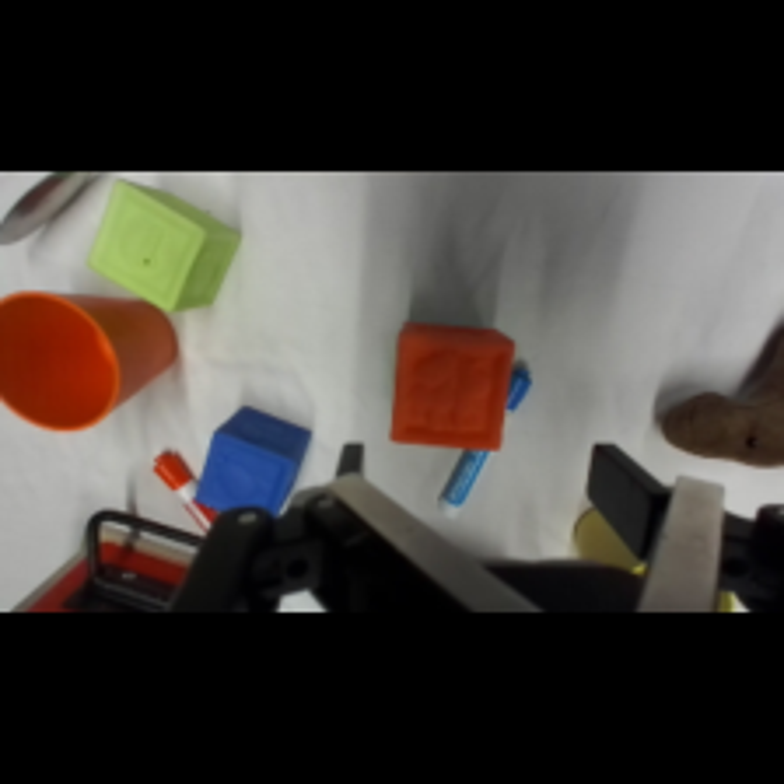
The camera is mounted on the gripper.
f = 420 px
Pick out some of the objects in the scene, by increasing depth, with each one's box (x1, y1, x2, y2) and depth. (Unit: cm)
- red cube block: [392, 322, 514, 452], 22.4 cm
- green cube block: [88, 182, 242, 312], 24.0 cm
- brown plush toy: [662, 340, 784, 469], 24.1 cm
- metal spoon: [0, 172, 94, 245], 25.7 cm
- orange cup: [0, 290, 178, 430], 27.2 cm
- blue cube block: [196, 406, 312, 514], 27.4 cm
- blue marker: [438, 364, 532, 514], 30.5 cm
- red marker: [154, 452, 217, 532], 32.0 cm

